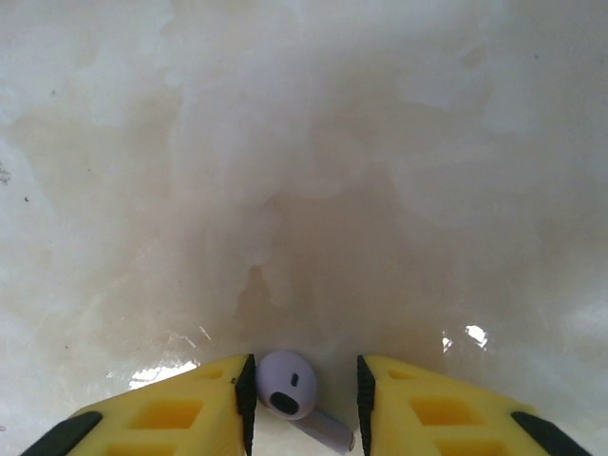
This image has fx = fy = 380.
Question: Find the depth of the point at (297,252). Round it.
Answer: 9 centimetres

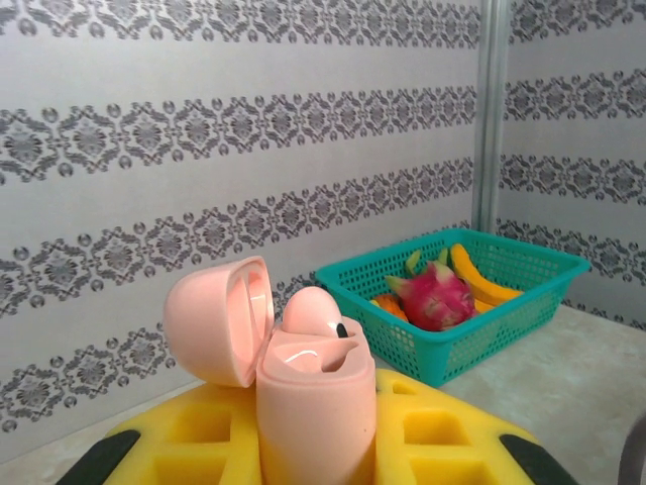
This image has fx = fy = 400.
Question: Find the depth of the point at (106,50). Round it.
Answer: 42 centimetres

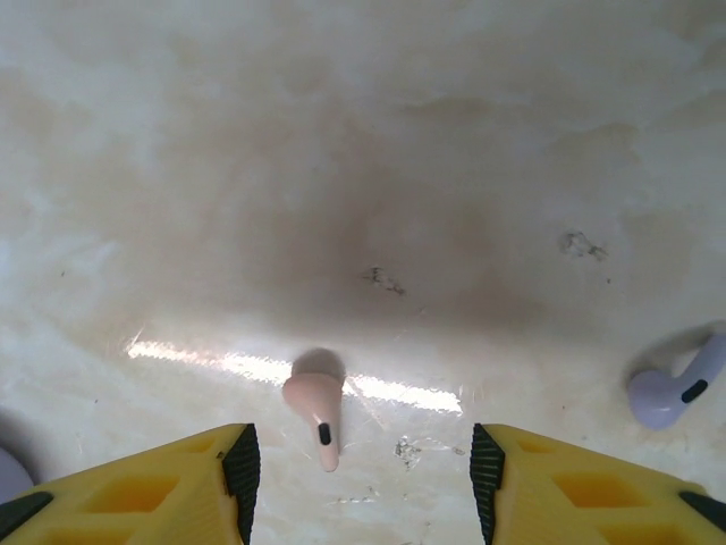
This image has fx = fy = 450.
Question: Find the depth of the point at (540,270). Round it.
Answer: 12 centimetres

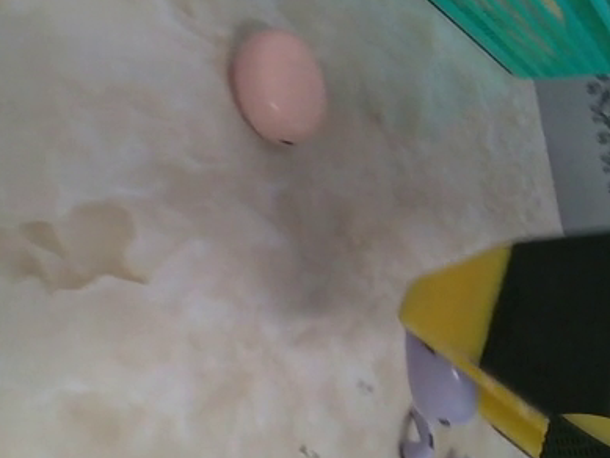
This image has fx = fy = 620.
Question: Find the depth of the point at (384,149). Round it.
Answer: 36 centimetres

